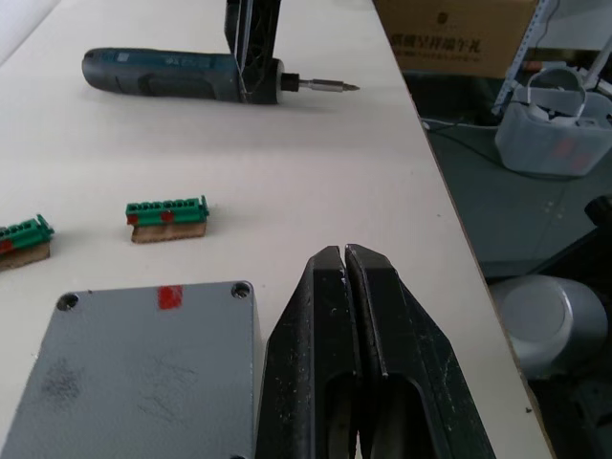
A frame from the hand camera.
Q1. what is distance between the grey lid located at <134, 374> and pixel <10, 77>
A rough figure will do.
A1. about 359 millimetres

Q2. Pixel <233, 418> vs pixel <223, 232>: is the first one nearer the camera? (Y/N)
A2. Y

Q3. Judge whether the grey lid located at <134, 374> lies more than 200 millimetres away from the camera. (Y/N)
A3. N

